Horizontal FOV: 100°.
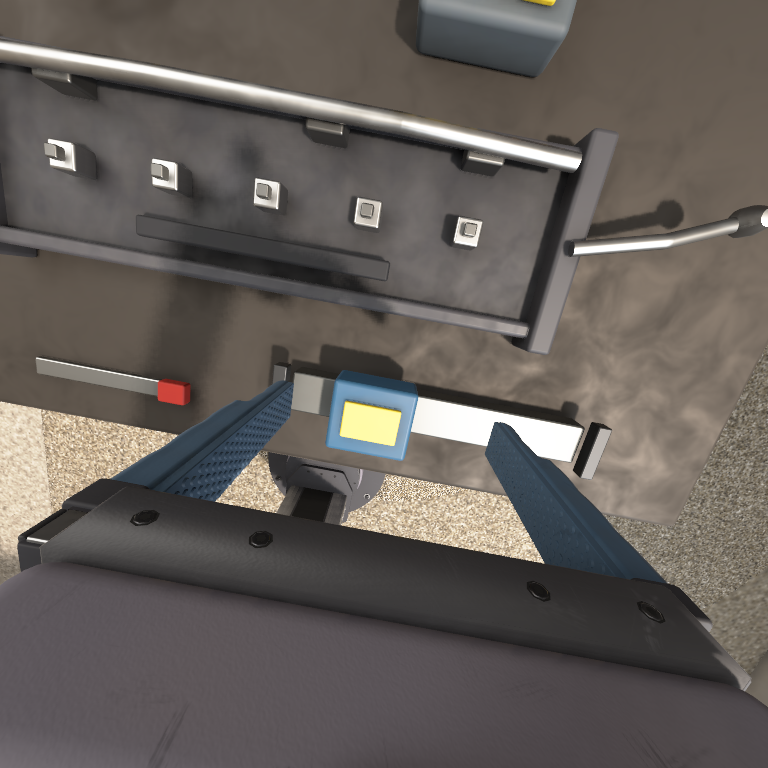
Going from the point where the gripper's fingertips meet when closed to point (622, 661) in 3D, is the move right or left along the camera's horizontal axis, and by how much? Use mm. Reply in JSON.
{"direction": "right", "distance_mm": 38}

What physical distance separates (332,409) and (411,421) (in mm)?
85

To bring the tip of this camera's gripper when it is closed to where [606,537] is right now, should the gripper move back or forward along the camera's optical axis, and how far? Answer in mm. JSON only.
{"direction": "back", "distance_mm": 100}

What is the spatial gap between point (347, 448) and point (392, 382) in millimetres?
88

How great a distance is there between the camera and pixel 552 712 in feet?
0.149

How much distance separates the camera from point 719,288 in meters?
0.372

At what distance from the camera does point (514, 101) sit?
33.1 cm

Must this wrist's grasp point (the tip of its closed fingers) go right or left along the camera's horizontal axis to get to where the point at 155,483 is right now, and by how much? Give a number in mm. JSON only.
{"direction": "left", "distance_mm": 69}

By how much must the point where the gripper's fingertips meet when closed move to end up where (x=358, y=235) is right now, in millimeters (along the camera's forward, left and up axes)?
(135, 32, 181)

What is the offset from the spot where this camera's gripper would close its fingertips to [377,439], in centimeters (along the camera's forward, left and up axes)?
(13.3, 1.1, -3.6)

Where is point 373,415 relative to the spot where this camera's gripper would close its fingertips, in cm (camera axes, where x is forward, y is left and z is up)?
(12.6, 1.5, -1.0)

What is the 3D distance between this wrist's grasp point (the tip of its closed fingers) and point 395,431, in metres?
0.133

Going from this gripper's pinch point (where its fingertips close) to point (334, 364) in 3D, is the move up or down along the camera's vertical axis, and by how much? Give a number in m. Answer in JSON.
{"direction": "up", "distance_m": 0.048}

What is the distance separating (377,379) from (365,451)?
0.081 m

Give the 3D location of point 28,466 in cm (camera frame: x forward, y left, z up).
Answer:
(139.3, 154.3, -35.8)

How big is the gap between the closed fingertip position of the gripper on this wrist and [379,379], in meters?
0.158

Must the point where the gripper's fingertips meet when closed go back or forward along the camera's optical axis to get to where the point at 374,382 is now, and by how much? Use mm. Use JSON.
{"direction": "forward", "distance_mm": 139}

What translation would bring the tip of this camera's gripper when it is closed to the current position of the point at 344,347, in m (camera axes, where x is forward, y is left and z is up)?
(0.198, 0.054, 0.069)

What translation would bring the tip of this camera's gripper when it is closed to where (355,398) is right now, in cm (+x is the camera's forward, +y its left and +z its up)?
(12.9, 3.4, 0.7)

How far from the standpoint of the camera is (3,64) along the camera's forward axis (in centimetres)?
31.2
